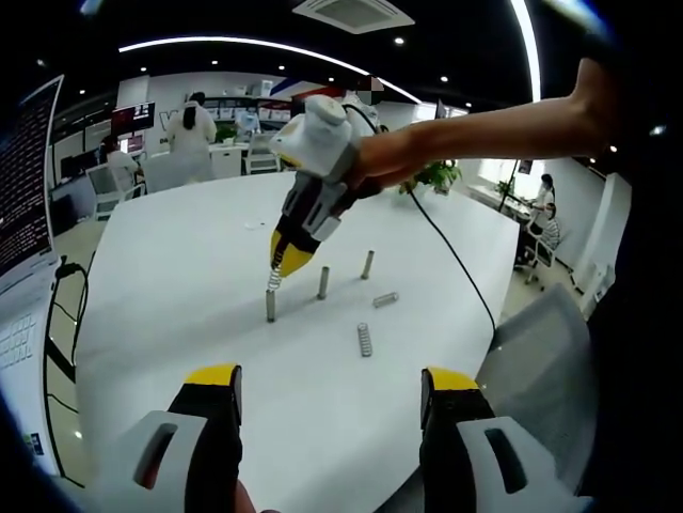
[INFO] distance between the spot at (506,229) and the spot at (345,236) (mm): 1132
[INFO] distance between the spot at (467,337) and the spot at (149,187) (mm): 1350
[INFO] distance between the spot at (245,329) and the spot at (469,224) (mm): 1023
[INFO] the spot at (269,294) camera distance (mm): 282
